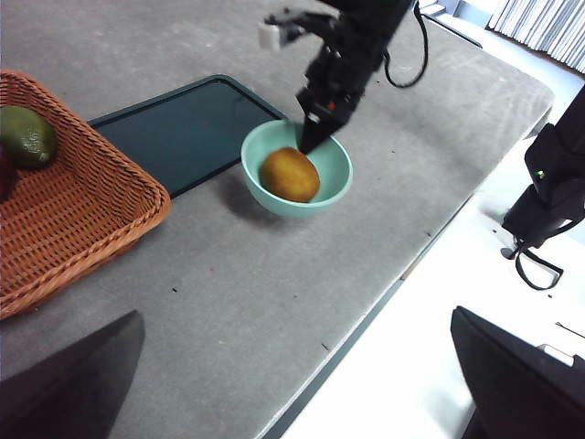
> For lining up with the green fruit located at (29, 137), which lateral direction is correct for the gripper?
left
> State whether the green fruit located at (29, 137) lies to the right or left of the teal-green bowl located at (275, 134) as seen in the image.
left
